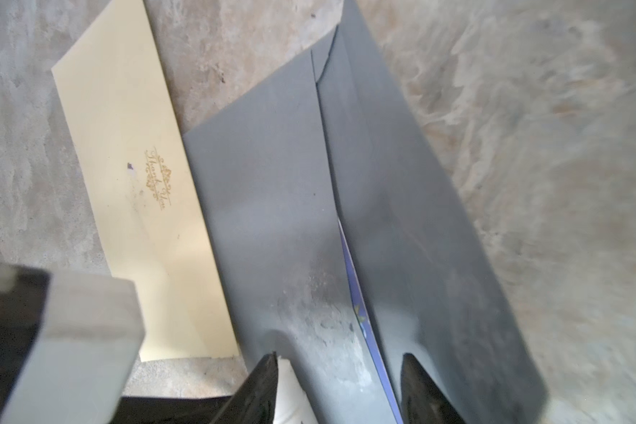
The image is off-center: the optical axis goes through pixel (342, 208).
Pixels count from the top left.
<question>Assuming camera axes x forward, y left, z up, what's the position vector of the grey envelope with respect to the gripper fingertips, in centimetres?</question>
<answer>(1.8, 0.7, 8.5)</answer>
